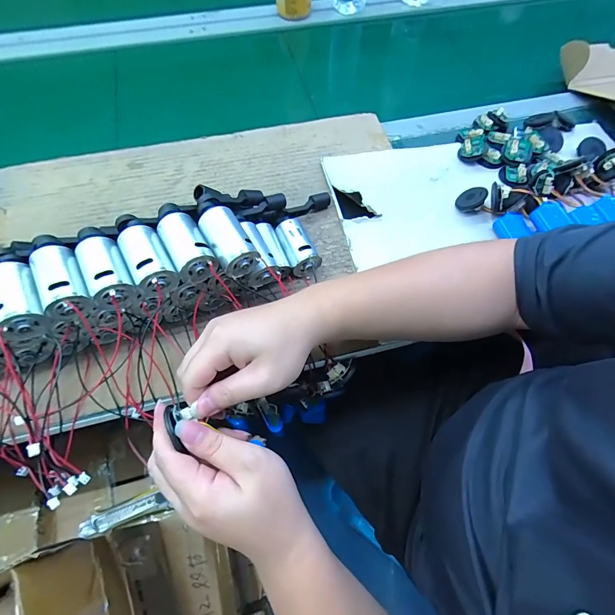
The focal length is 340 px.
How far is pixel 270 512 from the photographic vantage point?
0.771ft

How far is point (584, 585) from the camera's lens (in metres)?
0.184

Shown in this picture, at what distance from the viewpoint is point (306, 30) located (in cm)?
64.9

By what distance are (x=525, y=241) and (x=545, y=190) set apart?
184 millimetres

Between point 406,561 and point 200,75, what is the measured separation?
2.979 ft

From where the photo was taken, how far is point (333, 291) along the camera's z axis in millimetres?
293

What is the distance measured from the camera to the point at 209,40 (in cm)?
62.3

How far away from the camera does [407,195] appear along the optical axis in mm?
454

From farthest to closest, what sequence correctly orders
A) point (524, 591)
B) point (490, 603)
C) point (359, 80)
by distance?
point (359, 80) > point (490, 603) > point (524, 591)

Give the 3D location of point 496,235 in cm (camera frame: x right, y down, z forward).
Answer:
(23.7, -9.0, 42.5)

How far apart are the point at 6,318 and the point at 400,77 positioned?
866 mm

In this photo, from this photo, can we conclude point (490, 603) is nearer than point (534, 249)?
Yes

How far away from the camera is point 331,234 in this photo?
423 millimetres

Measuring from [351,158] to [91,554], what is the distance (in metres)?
0.540

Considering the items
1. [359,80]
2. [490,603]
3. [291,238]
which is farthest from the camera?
[359,80]

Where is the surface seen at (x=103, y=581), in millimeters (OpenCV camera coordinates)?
(-197, 265, 329)

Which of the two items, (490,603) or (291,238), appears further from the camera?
(291,238)

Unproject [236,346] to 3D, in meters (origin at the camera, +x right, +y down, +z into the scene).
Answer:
(-0.053, 0.029, 0.254)

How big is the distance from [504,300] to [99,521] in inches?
23.92

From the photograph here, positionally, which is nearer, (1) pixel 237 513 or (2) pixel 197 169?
(1) pixel 237 513

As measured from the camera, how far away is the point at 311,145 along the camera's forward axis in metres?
0.488

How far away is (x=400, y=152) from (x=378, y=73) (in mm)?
416

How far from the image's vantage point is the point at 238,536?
0.232m
